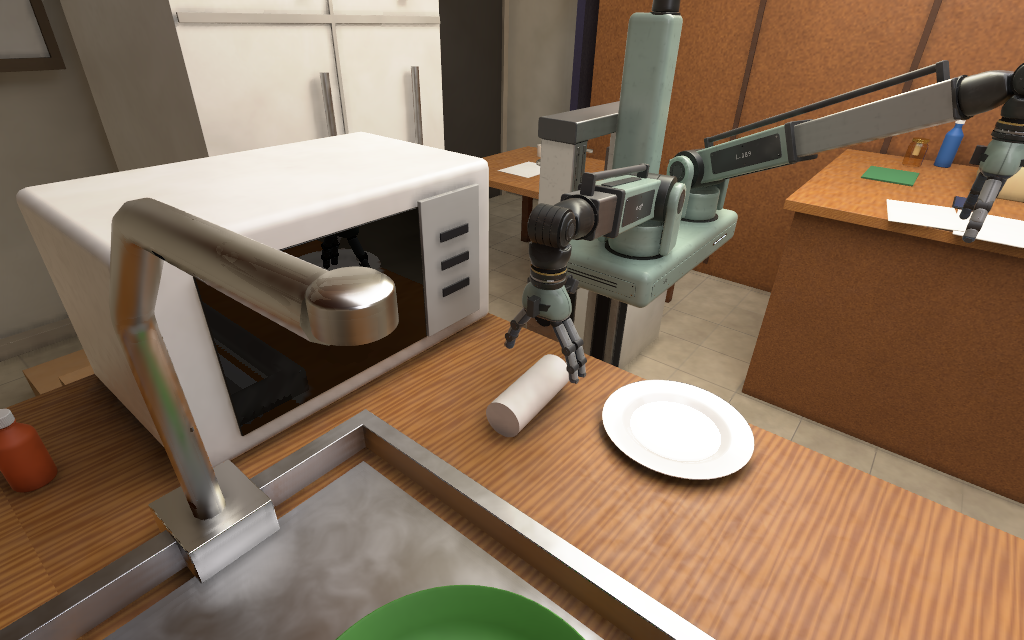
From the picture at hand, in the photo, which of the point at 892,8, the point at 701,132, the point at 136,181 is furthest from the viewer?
the point at 701,132

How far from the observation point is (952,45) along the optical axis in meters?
2.548

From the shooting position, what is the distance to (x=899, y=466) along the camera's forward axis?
2176 millimetres

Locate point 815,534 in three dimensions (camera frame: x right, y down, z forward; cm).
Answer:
(43.8, 31.0, 76.7)

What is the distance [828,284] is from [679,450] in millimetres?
1642

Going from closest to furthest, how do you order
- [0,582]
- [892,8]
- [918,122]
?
1. [0,582]
2. [918,122]
3. [892,8]

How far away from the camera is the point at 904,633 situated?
2.118ft

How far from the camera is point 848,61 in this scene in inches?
110.92

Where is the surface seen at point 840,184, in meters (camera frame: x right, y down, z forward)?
(1.426, -0.588, 2.306)

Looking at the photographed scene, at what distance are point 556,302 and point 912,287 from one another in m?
1.812

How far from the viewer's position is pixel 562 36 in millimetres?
4457

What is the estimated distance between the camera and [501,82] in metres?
4.773

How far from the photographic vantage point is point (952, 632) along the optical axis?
64.8 cm

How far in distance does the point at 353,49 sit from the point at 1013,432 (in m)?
2.968

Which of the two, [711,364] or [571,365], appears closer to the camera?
[571,365]

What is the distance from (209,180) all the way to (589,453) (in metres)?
0.802

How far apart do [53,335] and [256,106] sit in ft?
6.154

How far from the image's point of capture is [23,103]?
250.1 centimetres

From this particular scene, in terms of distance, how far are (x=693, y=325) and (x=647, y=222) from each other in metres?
2.069

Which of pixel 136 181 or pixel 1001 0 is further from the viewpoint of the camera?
pixel 1001 0

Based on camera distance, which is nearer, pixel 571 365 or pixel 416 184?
pixel 571 365

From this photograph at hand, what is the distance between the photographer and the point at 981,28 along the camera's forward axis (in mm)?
2466

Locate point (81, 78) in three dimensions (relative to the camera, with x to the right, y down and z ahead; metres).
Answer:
(-2.134, -1.197, 2.634)
